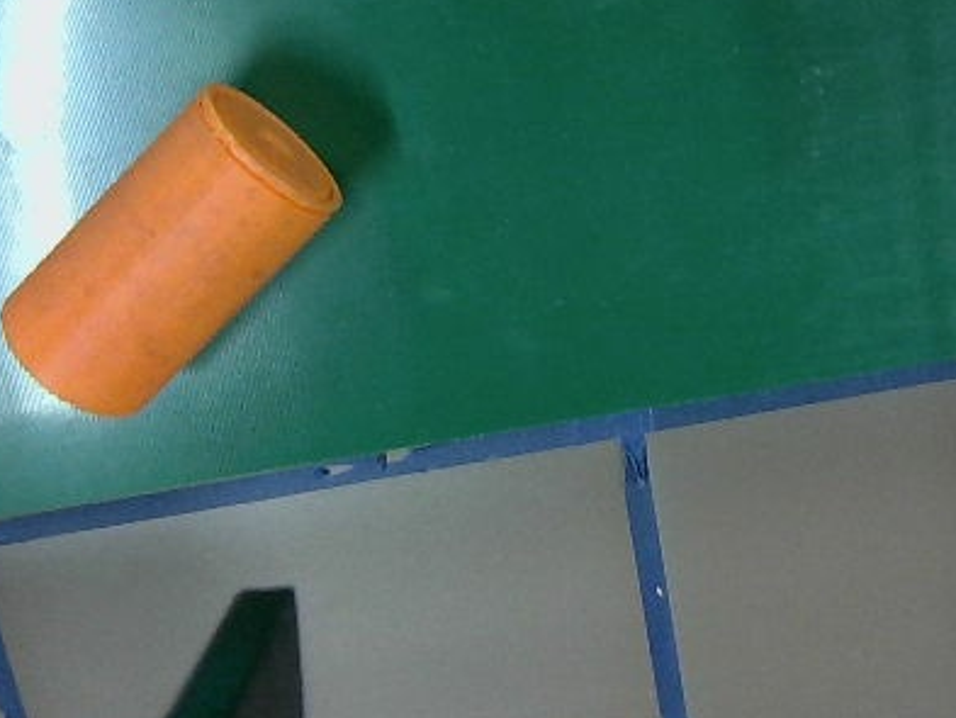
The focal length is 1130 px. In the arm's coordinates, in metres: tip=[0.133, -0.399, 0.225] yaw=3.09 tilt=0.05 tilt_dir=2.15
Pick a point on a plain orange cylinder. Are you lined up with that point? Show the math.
Plain orange cylinder: at (232, 193)
Going straight down, the gripper lands at: (579, 318)
Offset right in the image ≈ -0.086 m
Offset up in the image ≈ 0.043 m
Image right, in the arm's axes = (cos(yaw), sin(yaw)) = (cos(3.09), sin(3.09)) = (-0.999, 0.052)
Image up, in the arm's axes = (-sin(yaw), cos(yaw)) = (-0.052, -0.999)
Move = offset right · image right + offset up · image up = -0.086 · (-0.999, 0.052) + 0.043 · (-0.052, -0.999) = (0.084, -0.047) m
Goal = tip + move = (0.133, -0.399) + (0.084, -0.047) = (0.217, -0.446) m
Length of the move = √(0.084² + (-0.047)²) = 0.096 m
Lined up (within 0.02 m)? 0.096 ≥ 0.02, so no
